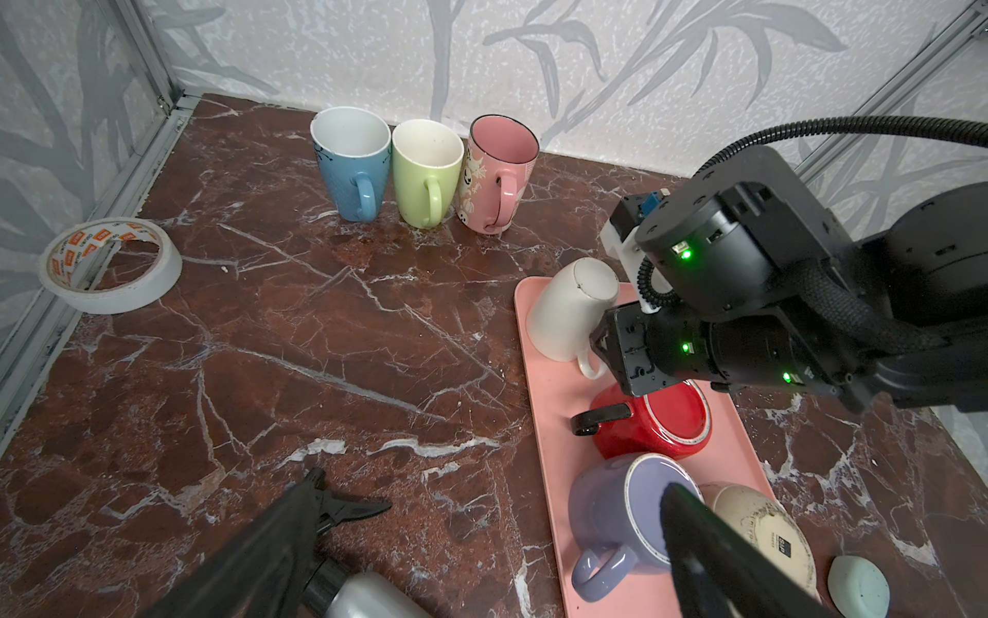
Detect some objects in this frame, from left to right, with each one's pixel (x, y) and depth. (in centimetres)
1. silver bottle: [331, 591]; 23.7 cm
2. blue mug: [352, 146]; 42.2 cm
3. light green mug: [428, 155]; 44.9 cm
4. pink mug: [501, 153]; 45.8 cm
5. pink tray: [558, 391]; 39.6 cm
6. white mug: [560, 324]; 36.0 cm
7. purple mug: [614, 505]; 27.6 cm
8. red mug: [674, 422]; 31.5 cm
9. beige mug: [758, 518]; 28.3 cm

